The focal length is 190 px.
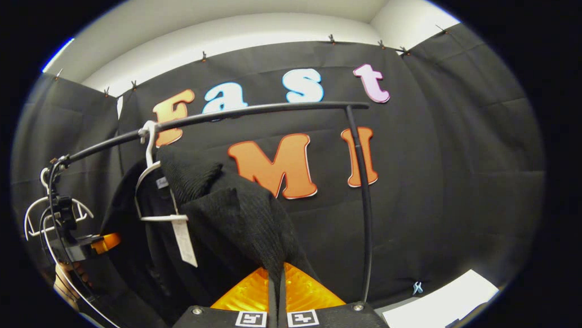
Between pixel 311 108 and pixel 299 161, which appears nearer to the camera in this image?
pixel 311 108

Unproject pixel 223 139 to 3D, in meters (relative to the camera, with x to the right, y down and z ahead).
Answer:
(-0.338, -0.149, 0.866)

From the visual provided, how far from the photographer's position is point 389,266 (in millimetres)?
841

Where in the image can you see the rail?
(249, 112)

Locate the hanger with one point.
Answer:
[150, 162]

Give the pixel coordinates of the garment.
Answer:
(243, 224)

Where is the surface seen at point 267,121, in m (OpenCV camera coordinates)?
(-0.113, -0.243, 0.881)

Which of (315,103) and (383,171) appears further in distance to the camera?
(383,171)

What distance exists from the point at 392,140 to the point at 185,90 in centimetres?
127.1

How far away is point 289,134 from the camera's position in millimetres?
878

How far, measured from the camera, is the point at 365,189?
38.4 cm

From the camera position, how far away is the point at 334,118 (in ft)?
2.93

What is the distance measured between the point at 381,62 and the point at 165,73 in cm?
149.0

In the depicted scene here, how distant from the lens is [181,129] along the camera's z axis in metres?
0.86

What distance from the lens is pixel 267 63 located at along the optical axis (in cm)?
91.8

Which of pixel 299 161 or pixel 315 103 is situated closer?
pixel 315 103

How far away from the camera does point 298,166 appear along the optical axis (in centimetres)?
86.0

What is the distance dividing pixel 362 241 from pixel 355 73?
1099 millimetres

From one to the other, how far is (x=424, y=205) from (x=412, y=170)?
273 millimetres

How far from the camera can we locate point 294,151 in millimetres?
864
